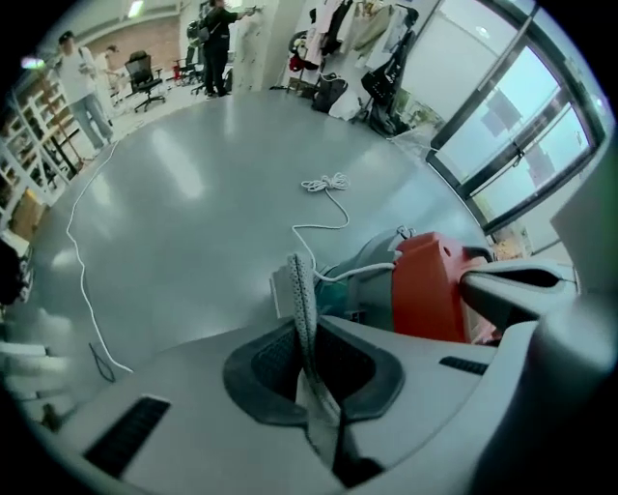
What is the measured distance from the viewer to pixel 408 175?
1.180m

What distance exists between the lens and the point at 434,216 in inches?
39.77

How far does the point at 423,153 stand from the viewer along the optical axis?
4.402ft

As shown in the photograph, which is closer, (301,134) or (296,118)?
(301,134)

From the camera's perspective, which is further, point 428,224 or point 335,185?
point 428,224

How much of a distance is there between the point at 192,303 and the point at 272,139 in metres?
0.981

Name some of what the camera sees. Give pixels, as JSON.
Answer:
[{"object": "coiled white cable", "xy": [327, 182]}]

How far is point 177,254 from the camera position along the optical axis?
40.9 cm

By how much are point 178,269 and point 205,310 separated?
172 mm

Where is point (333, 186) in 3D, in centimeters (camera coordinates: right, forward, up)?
(13.8, 73.4, 31.3)

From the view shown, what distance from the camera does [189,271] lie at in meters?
0.402

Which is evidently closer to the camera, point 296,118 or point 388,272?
point 388,272

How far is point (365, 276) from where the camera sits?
191 mm

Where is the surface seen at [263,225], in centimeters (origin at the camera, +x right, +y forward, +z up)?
(-17.0, 54.5, 7.6)

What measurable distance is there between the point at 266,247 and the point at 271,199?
0.225 meters

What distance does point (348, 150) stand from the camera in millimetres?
1005

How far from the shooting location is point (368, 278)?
0.610ft

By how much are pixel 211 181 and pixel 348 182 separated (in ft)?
2.344
